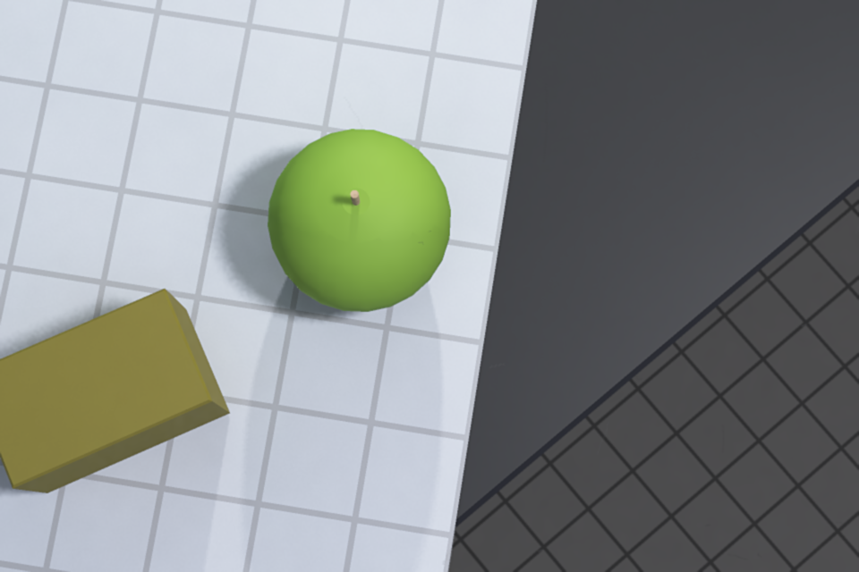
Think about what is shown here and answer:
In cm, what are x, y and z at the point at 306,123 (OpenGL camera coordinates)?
(-4.3, 5.7, -53.2)

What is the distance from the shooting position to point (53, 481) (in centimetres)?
48.8

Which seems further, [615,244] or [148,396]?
[615,244]

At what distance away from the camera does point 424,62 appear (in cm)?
53.6

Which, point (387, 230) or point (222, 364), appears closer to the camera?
point (387, 230)

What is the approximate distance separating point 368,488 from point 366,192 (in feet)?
0.35

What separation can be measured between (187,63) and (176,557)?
17.3 cm

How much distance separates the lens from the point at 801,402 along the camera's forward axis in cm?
137.5

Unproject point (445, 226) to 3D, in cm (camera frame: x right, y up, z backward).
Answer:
(0.5, 1.9, -48.7)

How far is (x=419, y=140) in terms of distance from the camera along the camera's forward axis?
1.744ft

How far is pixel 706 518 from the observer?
4.452ft

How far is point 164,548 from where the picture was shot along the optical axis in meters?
0.51

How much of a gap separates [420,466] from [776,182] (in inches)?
6.27

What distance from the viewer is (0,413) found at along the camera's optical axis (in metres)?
0.47

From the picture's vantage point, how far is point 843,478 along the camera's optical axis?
136.3 centimetres
